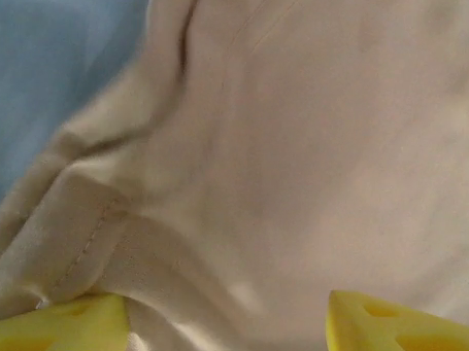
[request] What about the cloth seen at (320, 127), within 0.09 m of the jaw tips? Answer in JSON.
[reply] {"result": true}
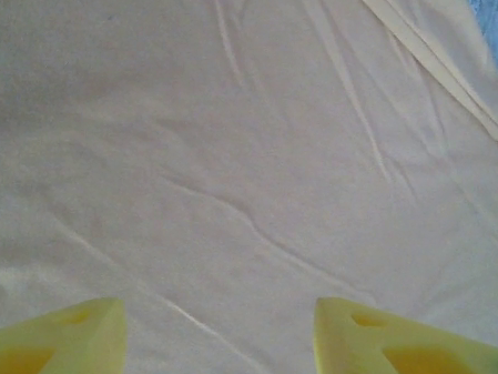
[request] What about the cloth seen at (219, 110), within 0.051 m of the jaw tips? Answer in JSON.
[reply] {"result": false}
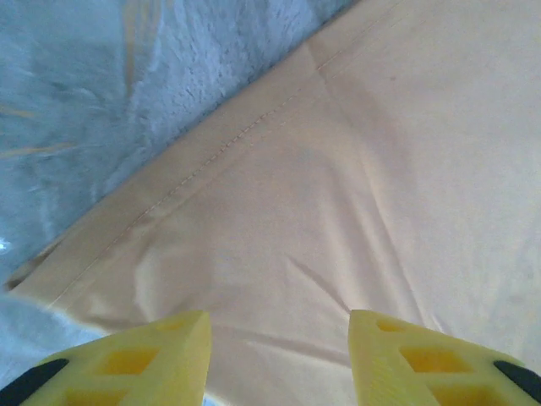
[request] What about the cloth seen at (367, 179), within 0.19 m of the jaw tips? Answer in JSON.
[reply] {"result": true}
